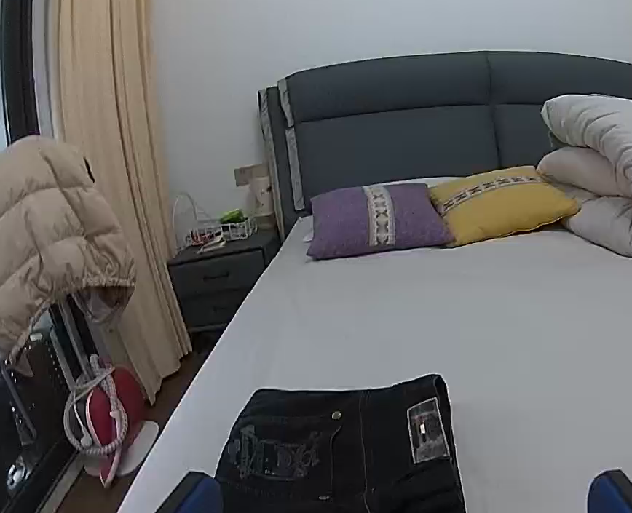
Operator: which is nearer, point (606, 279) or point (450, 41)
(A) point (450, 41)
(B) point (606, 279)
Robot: B
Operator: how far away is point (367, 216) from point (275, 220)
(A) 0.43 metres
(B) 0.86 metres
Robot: B
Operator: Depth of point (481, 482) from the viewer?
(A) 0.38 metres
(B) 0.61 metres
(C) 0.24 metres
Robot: A
